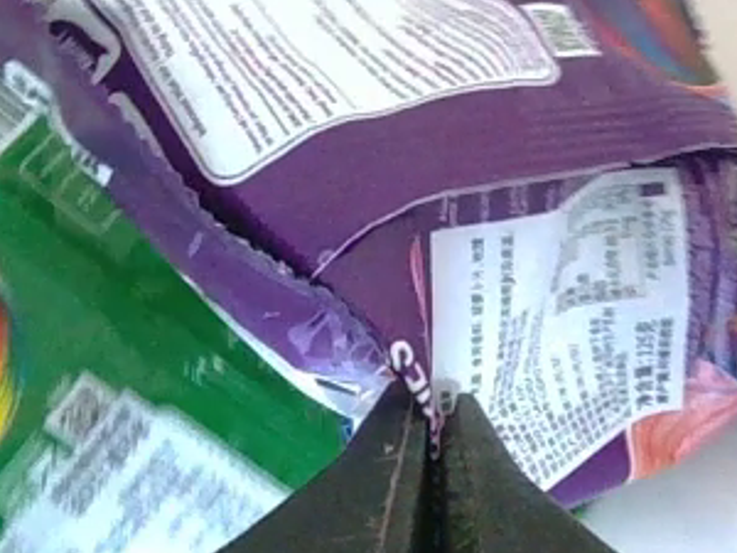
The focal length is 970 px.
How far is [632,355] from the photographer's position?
16.2cm

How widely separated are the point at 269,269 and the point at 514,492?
0.052 metres

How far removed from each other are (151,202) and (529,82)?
0.205ft

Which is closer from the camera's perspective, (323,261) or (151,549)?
(323,261)

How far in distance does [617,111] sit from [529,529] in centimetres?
8.9

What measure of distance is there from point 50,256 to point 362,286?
7.8 centimetres

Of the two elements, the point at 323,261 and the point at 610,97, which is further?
the point at 610,97

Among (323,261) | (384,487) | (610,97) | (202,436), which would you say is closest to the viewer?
(384,487)

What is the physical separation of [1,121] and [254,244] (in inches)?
2.76

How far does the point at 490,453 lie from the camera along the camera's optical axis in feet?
0.360

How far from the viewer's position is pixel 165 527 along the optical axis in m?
0.191

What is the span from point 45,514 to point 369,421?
9.3 centimetres

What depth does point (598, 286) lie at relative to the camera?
156 mm

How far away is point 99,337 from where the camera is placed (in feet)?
0.611

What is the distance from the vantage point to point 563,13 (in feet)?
0.559

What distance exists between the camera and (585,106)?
0.155 meters

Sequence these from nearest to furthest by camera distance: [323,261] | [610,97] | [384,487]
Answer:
[384,487]
[323,261]
[610,97]

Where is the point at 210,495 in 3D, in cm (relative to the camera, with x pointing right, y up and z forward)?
(-3.1, -4.3, 19.1)

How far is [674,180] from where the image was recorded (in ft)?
0.519

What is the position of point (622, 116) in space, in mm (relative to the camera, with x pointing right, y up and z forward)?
(42, 26, 156)

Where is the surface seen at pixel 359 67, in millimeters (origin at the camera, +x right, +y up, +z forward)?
(-1, 33, 152)

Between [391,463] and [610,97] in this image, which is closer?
[391,463]

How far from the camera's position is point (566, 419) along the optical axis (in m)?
0.157
